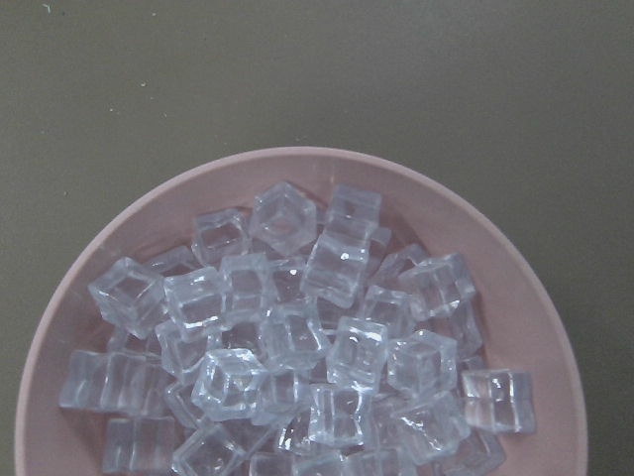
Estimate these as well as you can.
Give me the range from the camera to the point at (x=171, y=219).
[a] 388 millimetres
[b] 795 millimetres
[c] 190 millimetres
c

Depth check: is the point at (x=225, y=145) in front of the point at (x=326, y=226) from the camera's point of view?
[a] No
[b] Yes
a

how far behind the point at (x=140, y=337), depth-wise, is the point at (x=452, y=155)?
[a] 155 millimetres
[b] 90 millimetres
b

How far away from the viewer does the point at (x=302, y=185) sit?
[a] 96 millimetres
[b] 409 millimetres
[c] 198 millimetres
c

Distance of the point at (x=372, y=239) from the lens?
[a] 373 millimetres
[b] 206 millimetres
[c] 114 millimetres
b

